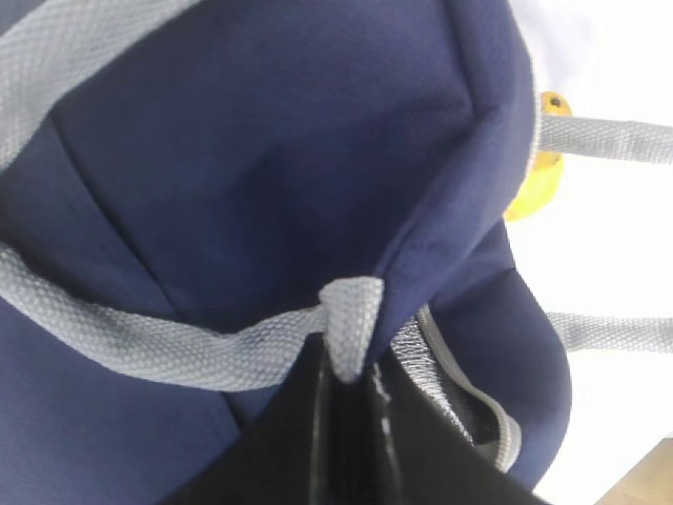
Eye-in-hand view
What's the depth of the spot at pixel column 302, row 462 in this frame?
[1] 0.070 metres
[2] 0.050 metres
[1]

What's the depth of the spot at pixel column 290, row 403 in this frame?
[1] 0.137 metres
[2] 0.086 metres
[2]

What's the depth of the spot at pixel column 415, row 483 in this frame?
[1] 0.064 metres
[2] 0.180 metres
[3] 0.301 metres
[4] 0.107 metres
[1]

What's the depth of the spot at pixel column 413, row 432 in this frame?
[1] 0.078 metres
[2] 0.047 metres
[1]

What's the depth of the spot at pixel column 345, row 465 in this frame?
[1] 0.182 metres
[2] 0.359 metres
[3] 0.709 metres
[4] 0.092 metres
[4]

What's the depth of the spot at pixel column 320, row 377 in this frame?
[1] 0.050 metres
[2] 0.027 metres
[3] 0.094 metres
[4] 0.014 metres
[3]

